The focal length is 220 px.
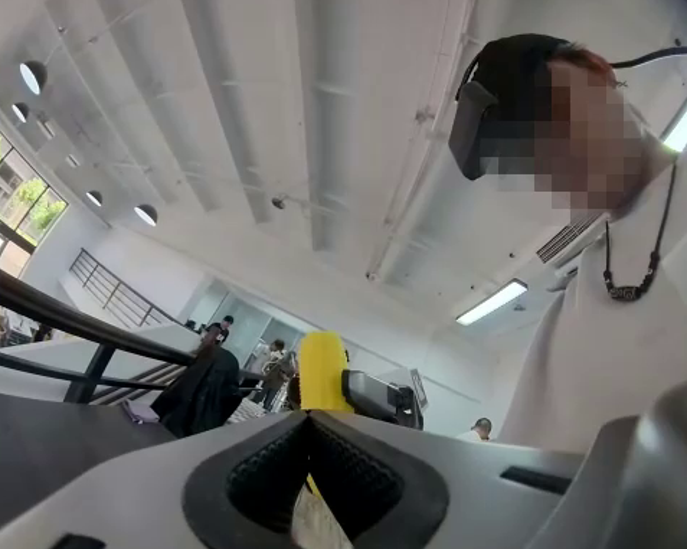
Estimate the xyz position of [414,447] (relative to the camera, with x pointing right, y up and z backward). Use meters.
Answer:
(0.028, -0.062, -0.065)

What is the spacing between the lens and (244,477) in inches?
1.90

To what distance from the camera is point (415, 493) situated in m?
0.042

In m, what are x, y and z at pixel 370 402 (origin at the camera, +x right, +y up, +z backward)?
(0.028, -0.118, -0.181)

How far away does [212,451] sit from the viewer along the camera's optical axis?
5.2 cm

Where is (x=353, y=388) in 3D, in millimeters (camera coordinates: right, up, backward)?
(11, -98, -174)

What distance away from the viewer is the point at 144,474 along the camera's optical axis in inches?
1.22

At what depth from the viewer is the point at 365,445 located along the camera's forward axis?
0.221ft

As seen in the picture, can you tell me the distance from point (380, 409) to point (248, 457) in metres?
0.171

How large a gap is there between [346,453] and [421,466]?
32 millimetres

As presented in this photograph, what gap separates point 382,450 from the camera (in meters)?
0.064

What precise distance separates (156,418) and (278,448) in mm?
1007

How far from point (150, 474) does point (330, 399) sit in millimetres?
150

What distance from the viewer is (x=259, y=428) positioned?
7.4 centimetres

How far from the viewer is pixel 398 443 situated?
0.068 meters

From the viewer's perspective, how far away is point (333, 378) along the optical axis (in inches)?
6.83

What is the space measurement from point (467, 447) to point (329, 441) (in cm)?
5.8
